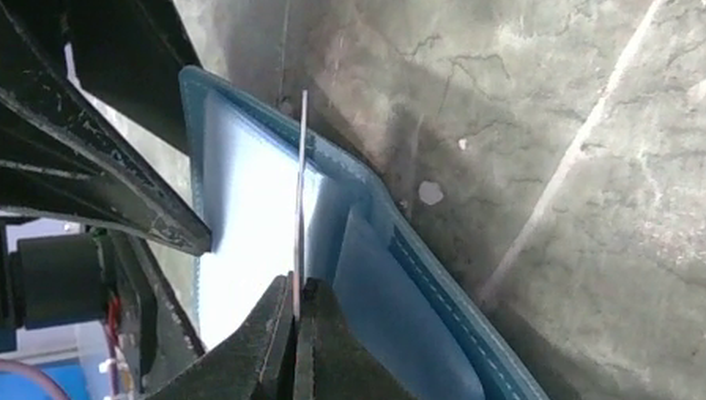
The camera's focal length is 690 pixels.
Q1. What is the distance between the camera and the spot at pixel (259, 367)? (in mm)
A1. approx. 92mm

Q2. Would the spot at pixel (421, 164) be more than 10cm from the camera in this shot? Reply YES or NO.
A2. YES

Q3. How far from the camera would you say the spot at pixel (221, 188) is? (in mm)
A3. approx. 201mm

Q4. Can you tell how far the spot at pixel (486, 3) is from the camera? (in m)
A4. approx. 0.128m

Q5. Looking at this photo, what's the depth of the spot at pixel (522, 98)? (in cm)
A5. approx. 12.2cm

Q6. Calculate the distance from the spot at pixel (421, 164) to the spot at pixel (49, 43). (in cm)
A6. approx. 13.9cm

